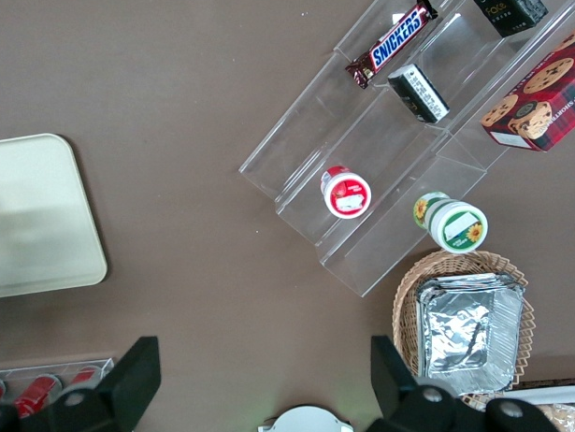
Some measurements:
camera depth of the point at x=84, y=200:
23.8 inches
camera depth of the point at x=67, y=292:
25.9 inches
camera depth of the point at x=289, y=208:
23.8 inches
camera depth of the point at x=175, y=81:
21.9 inches
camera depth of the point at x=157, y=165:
23.4 inches
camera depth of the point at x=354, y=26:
20.9 inches
